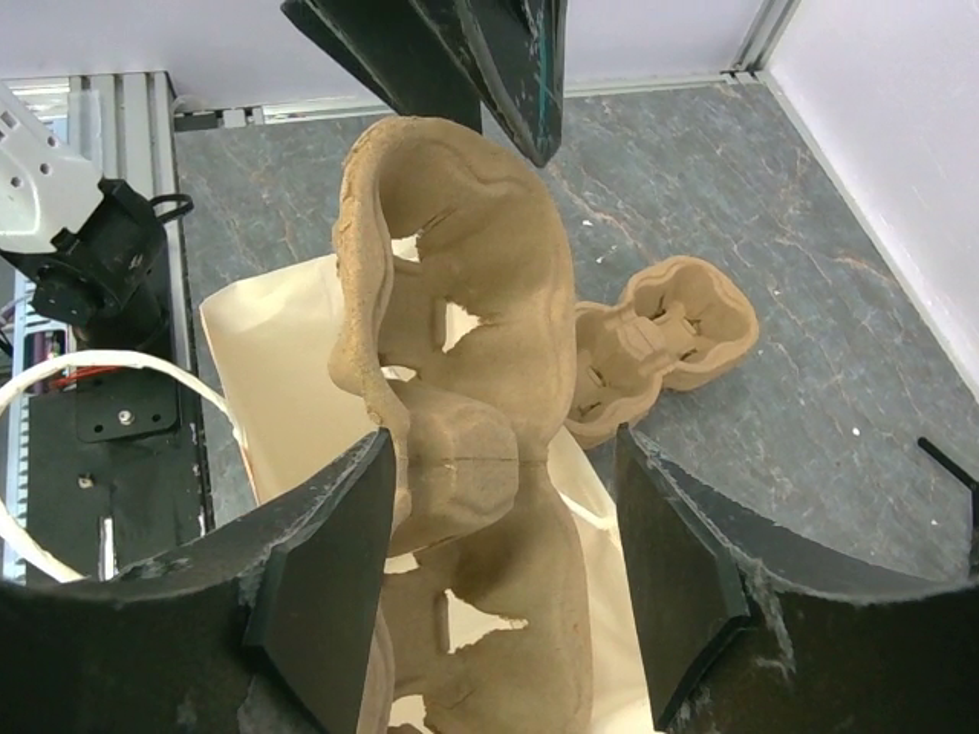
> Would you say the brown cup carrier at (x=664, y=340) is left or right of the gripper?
right
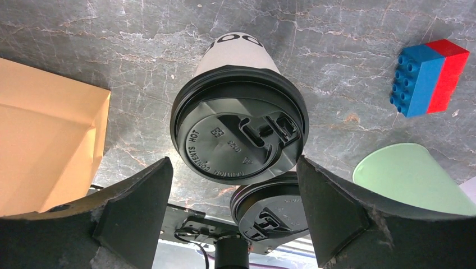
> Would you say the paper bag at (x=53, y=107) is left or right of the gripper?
left
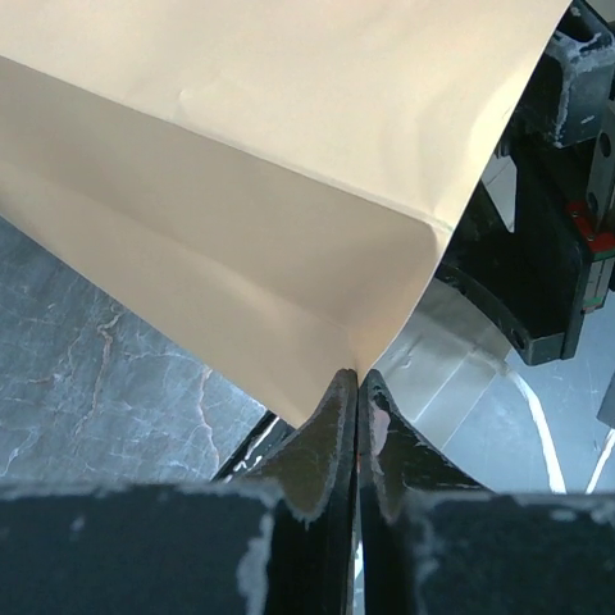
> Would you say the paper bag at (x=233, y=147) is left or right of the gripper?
left
